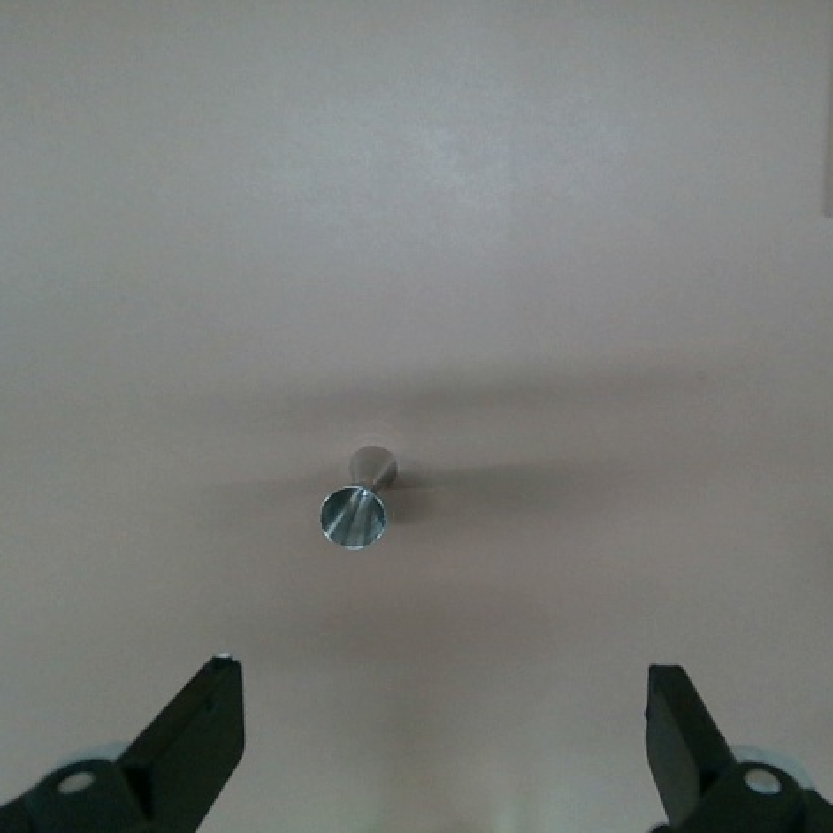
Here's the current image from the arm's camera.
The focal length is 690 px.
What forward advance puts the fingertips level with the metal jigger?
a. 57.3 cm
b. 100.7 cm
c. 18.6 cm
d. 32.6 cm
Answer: d
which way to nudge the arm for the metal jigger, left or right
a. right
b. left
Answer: b
